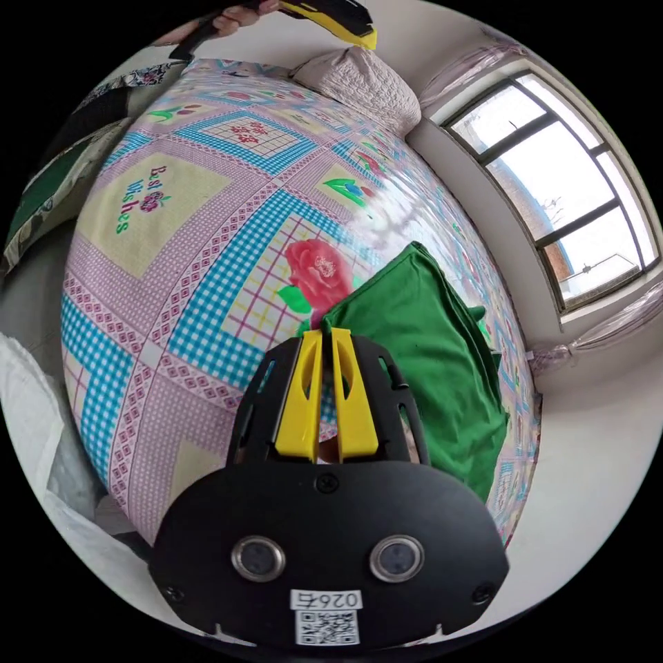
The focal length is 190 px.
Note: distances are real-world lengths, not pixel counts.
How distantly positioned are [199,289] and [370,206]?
0.360 metres

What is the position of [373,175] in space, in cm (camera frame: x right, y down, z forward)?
(11.0, -45.4, 43.4)

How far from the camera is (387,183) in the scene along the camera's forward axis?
0.467 meters

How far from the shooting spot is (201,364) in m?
0.135

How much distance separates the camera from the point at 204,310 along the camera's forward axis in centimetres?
14.6

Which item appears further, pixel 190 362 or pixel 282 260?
pixel 282 260

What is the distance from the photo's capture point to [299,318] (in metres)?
0.190

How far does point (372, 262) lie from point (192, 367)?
0.267 metres

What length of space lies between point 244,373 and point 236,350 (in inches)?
0.83

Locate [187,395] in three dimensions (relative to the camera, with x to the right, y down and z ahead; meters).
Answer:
(-0.116, 0.047, 0.123)

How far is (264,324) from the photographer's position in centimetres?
17.1

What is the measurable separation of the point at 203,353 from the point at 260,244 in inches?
5.06

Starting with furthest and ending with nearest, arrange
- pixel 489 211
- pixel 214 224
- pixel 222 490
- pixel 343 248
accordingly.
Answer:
pixel 489 211
pixel 343 248
pixel 214 224
pixel 222 490

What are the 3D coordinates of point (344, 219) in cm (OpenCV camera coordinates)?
(1.6, -18.9, 28.3)

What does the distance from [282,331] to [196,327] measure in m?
0.077

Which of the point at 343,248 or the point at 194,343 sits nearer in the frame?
the point at 194,343

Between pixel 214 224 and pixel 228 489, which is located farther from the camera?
pixel 214 224

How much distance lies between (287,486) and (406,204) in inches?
25.86

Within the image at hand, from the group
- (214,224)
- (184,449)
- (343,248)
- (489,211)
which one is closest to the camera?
(184,449)

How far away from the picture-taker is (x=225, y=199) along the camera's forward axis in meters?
0.180

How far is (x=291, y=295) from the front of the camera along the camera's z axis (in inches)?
7.59

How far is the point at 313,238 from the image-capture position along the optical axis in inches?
9.14

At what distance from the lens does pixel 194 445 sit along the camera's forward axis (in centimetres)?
11.5
